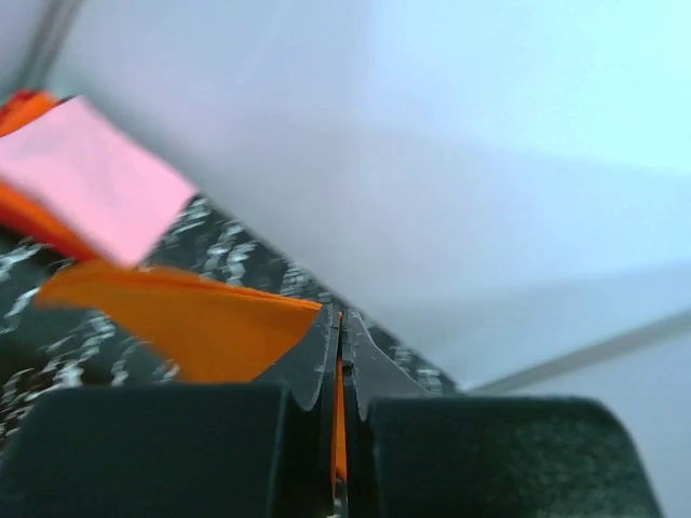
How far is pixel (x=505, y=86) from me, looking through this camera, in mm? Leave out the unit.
608
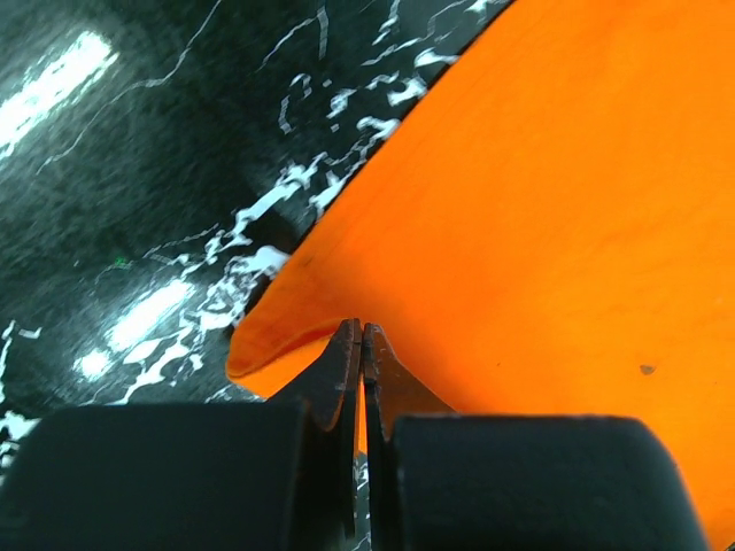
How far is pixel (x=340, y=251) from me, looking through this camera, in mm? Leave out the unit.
212
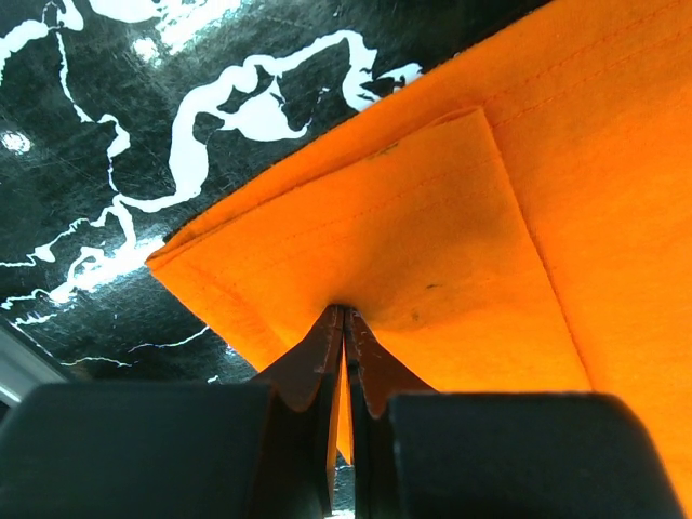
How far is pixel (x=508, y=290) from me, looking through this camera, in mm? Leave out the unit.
134
